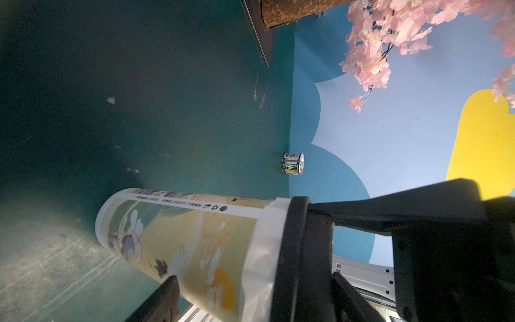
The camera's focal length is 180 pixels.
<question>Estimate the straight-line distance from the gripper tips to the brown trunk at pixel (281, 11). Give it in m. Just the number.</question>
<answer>0.430</answer>
